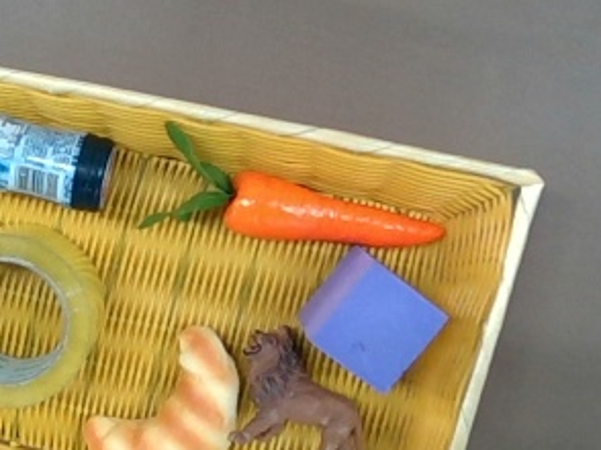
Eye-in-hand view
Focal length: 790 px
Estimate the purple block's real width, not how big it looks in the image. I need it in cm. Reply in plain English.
My estimate is 7.6 centimetres.
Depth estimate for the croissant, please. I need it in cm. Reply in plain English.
51.5 centimetres or so.
